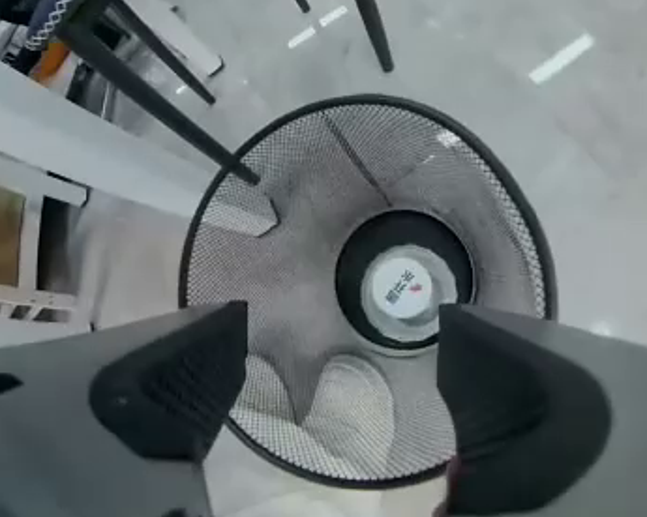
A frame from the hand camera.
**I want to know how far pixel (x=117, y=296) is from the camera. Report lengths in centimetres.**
About 73.5 centimetres.

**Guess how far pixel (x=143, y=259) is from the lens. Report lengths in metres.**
Pixel (x=143, y=259) sits about 0.697 metres away.

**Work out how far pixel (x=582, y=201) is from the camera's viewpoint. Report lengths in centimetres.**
30.1 centimetres or so.

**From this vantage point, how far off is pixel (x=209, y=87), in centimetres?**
I'd say 64.6 centimetres.

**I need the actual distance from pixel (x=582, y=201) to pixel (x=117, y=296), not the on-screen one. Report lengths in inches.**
Close to 41.1 inches.

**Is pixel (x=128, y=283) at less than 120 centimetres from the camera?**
Yes

